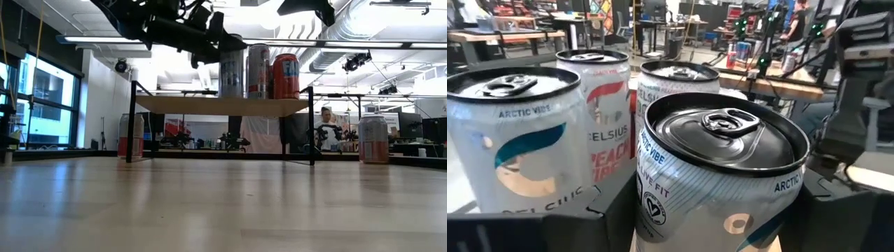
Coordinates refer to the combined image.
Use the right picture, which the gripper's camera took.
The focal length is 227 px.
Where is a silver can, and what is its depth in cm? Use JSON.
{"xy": [719, 174], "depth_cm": 6.1}
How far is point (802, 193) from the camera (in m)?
0.068
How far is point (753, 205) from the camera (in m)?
0.064
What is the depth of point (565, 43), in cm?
342.1
